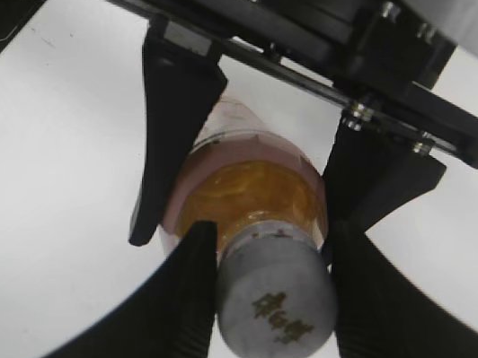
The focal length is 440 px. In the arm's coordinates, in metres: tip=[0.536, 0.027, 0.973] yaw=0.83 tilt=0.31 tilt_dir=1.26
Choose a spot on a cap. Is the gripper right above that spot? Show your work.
Cap: pixel (275, 291)
Spot straight below the gripper: (276, 257)
Offset right in the image ≈ -0.006 m
Offset up in the image ≈ 0.002 m
Image right, in the arm's axes = (cos(yaw), sin(yaw)) = (cos(0.83), sin(0.83)) = (0.675, 0.738)
Image up, in the arm's axes = (-sin(yaw), cos(yaw)) = (-0.738, 0.675)
Move = offset right × image right + offset up × image up = -0.006 × (0.675, 0.738) + 0.002 × (-0.738, 0.675) = (-0.006, -0.003) m
Goal = tip + move = (0.536, 0.027) + (-0.006, -0.003) = (0.530, 0.024) m
Length of the move = √((-0.006)² + (-0.003)²) = 0.007 m
Lined up (within 0.02 m)? 0.007 < 0.02, so yes
